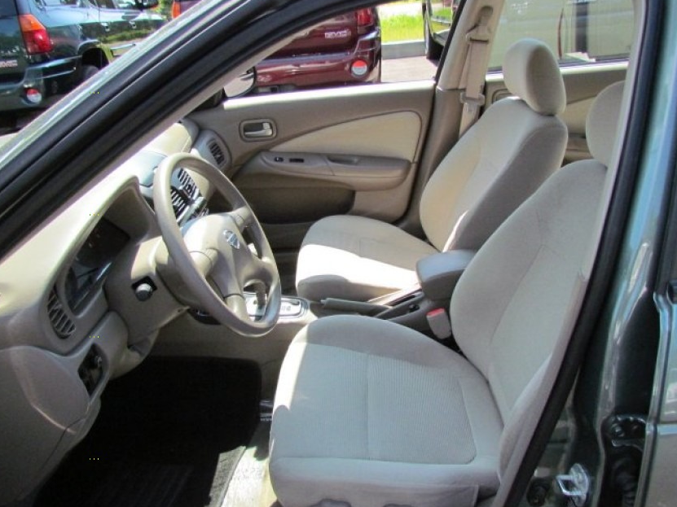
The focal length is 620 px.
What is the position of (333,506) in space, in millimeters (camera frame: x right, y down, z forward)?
(-10, 505, 1248)

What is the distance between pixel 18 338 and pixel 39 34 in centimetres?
487

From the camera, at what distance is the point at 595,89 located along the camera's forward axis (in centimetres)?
303

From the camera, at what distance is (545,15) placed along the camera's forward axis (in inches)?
121

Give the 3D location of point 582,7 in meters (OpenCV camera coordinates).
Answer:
(1.19, -1.20, 3.00)

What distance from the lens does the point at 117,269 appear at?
165 centimetres

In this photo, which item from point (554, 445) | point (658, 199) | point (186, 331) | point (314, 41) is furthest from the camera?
point (314, 41)

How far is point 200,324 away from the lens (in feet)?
6.87

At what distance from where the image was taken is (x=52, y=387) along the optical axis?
1.31 meters

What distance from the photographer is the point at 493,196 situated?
208 centimetres

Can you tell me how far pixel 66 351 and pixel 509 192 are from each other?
1.43m

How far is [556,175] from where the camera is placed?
1.56 metres

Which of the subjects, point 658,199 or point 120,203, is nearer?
point 658,199

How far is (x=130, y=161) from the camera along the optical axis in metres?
2.16

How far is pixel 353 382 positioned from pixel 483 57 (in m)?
1.77

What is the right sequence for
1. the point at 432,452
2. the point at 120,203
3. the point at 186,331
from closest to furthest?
the point at 432,452 < the point at 120,203 < the point at 186,331

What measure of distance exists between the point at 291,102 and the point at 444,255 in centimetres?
138

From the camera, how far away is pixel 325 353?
5.65 ft

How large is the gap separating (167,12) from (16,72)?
531cm

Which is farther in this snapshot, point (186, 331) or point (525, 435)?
point (186, 331)

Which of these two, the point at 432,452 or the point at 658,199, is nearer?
the point at 658,199

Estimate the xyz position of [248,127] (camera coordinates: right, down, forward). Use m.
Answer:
(-0.45, -0.62, 3.05)

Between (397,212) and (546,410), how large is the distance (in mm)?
2160
